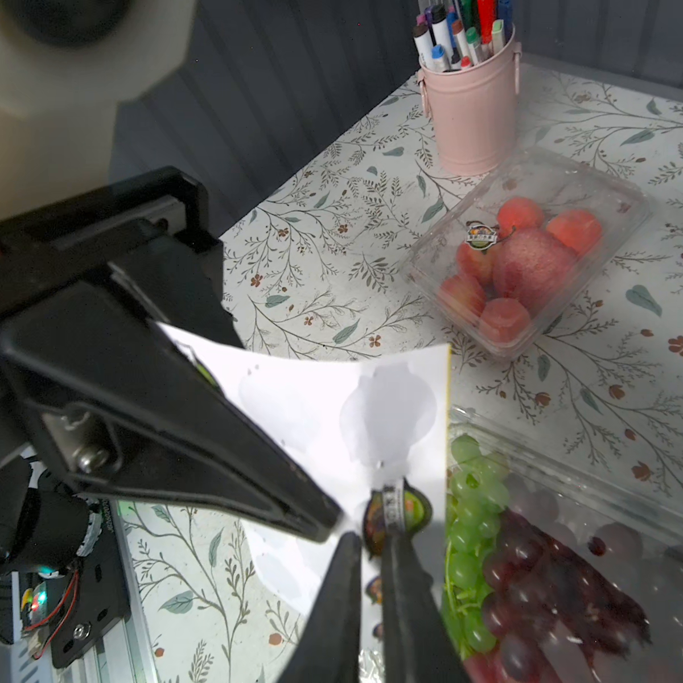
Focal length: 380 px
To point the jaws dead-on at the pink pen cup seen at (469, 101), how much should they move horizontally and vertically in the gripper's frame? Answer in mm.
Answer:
Right 89 mm, up 113 mm.
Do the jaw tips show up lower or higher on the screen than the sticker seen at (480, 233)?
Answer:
Lower.
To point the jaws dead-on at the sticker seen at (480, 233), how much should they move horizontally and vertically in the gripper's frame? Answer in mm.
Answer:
Right 80 mm, up 19 mm.
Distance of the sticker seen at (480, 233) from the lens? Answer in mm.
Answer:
About 309 mm.
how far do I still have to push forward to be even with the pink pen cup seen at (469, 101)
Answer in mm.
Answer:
About 384 mm.
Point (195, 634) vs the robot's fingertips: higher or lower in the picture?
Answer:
Lower.
